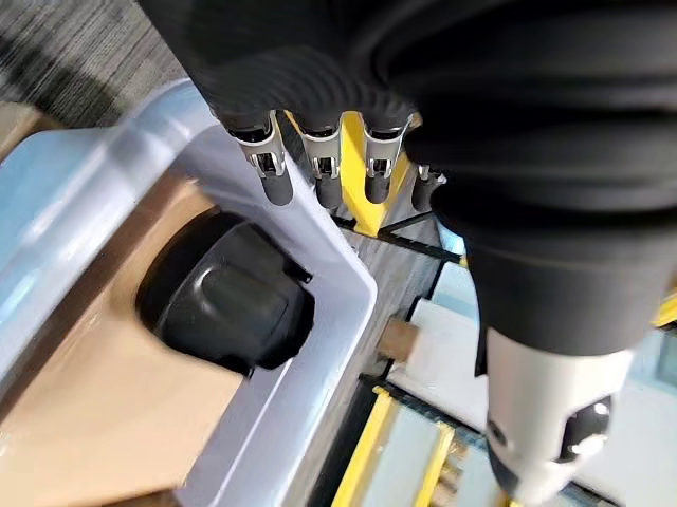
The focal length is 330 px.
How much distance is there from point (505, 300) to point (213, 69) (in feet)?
0.270

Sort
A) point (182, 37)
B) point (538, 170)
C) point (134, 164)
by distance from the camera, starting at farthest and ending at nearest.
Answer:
1. point (134, 164)
2. point (182, 37)
3. point (538, 170)

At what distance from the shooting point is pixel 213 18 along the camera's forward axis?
0.063 metres

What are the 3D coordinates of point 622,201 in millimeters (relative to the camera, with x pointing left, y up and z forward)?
(-39, 10, 47)

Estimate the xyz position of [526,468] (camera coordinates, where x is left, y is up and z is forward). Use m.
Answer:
(-0.041, -0.044, 0.075)

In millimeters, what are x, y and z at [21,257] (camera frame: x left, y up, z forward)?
(150, 7, 152)

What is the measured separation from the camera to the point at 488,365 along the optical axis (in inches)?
2.98

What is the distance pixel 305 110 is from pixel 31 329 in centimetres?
17.3

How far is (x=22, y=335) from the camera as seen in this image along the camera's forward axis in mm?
158

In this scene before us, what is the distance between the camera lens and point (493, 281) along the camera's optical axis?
0.062 metres

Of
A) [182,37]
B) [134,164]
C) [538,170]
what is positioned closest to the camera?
[538,170]

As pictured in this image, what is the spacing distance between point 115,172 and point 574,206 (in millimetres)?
194

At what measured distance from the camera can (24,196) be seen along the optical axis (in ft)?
0.555

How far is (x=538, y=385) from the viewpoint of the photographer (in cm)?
6.5

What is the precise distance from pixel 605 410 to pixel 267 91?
0.103m

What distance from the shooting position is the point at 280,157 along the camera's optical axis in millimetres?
148

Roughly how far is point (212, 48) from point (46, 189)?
0.153 meters

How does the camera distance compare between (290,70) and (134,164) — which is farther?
(134,164)

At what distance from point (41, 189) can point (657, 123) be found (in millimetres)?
231

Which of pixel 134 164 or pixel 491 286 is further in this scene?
pixel 134 164

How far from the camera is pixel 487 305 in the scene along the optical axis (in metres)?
0.067

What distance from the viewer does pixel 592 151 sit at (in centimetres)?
4.4
